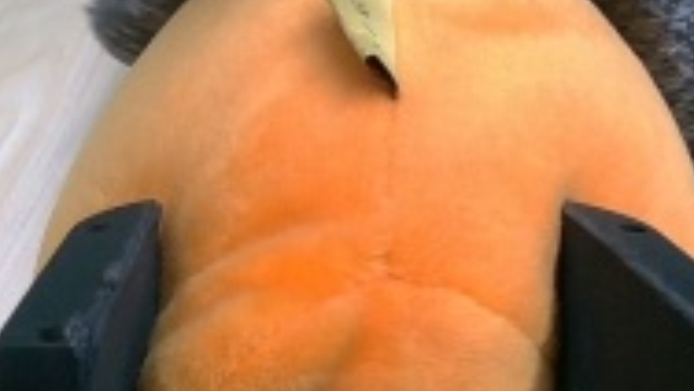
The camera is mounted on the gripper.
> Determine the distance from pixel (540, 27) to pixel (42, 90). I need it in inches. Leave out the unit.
6.7
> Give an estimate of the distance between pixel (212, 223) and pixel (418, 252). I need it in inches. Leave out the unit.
0.9
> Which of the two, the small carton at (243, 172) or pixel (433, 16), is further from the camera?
Not in view.
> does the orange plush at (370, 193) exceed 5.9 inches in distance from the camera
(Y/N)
N.
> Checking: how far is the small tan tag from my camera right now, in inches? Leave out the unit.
4.3
